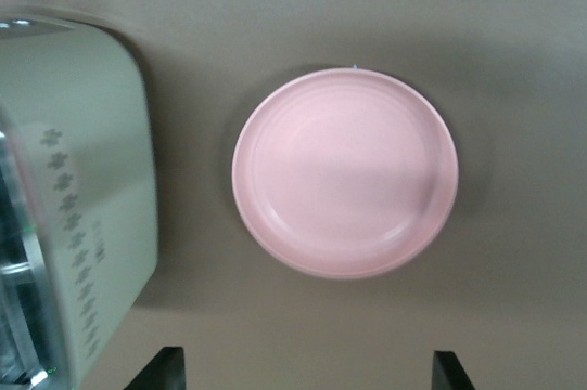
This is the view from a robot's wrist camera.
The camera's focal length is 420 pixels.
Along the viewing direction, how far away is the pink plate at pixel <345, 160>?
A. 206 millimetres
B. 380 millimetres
B.
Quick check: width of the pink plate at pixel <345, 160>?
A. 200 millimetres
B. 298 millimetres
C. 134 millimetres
A.
